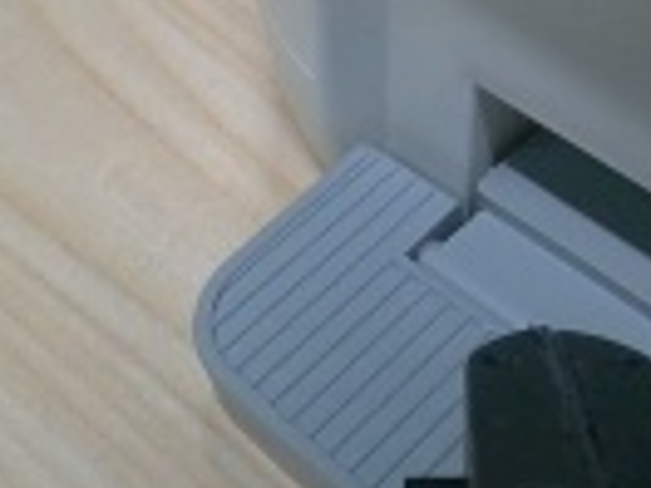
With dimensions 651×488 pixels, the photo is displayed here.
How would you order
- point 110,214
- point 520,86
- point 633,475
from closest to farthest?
point 633,475
point 520,86
point 110,214

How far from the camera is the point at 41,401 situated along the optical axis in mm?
135

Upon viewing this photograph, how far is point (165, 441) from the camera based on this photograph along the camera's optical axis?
13.1 cm

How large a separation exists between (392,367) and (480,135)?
0.030 m

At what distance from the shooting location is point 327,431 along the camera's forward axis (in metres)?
0.117

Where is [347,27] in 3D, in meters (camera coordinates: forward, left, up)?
(0.131, -0.003, 0.025)

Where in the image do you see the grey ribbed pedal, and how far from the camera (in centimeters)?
(367, 342), 12.3 centimeters

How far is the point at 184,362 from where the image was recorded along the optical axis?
5.46 inches

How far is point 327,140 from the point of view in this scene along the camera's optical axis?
148mm

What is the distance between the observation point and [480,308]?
12.6cm

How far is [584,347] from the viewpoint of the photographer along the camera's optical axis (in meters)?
0.097

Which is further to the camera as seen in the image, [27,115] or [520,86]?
[27,115]

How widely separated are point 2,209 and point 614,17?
0.095 metres

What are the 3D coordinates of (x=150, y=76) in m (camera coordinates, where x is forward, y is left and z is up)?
(0.178, 0.027, 0.026)

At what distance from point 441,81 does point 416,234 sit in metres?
0.019

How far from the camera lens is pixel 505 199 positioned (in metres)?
0.133

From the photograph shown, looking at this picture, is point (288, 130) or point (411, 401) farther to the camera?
point (288, 130)
